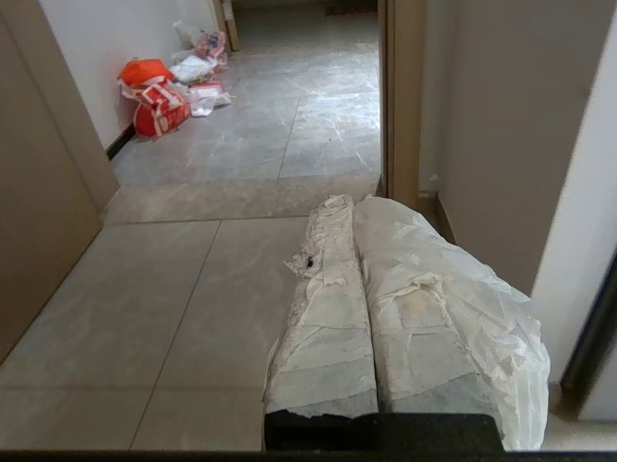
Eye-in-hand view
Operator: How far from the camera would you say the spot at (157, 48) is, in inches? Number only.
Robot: 91.9
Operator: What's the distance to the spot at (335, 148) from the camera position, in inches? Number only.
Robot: 67.5
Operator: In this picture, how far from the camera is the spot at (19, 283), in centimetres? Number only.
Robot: 107.1
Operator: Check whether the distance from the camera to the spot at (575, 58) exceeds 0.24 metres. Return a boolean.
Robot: True
